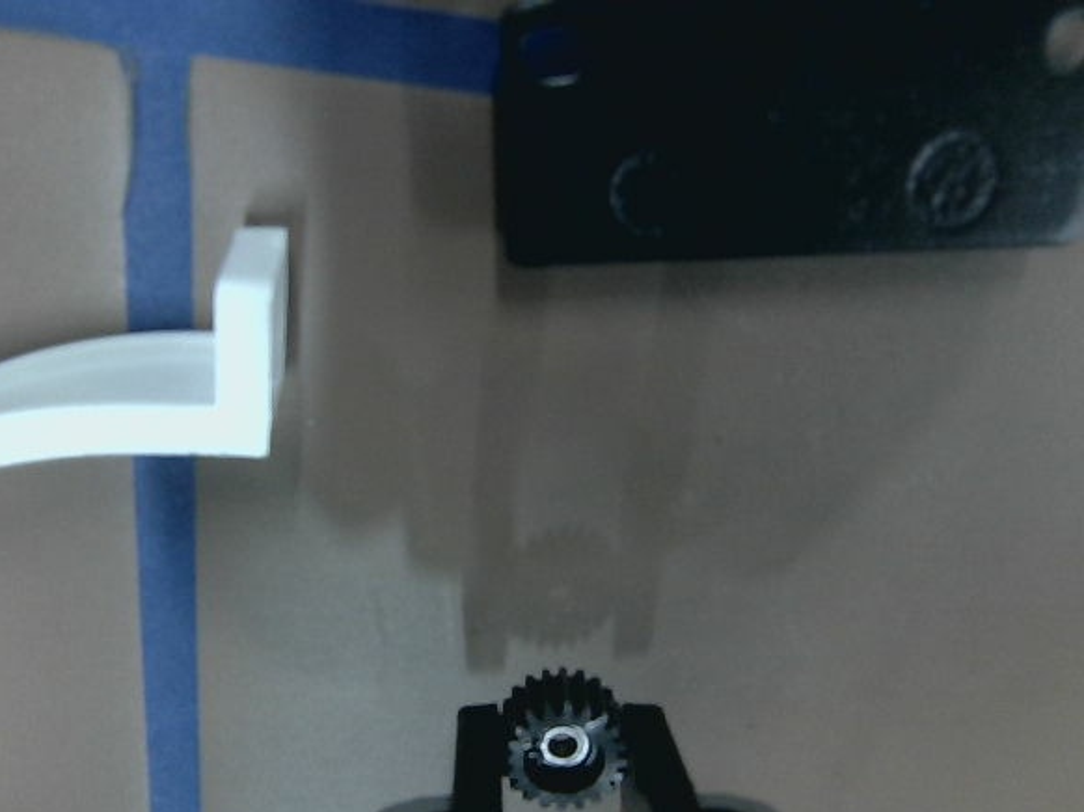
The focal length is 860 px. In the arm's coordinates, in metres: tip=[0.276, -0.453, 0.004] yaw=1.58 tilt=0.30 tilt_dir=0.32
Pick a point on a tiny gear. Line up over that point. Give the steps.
Tiny gear: pixel (559, 717)
Spot straight below the gripper: (560, 760)
Error right in the picture ≈ -0.002 m
Error up in the picture ≈ 0.015 m
Picture right, in the arm's axes = (cos(yaw), sin(yaw)) = (cos(1.58), sin(1.58)) = (-0.009, 1.000)
Picture up, in the arm's axes = (-sin(yaw), cos(yaw)) = (-1.000, -0.009)
Move = error right · picture right + error up · picture up = -0.002 · (-0.009, 1.000) + 0.015 · (-1.000, -0.009) = (-0.015, -0.002) m
New position = tip + move = (0.276, -0.453) + (-0.015, -0.002) = (0.261, -0.455) m
Distance to move = √((-0.015)² + (-0.002)²) = 0.015 m
Lined up before moving (within 0.02 m)? 0.015 < 0.02, so yes
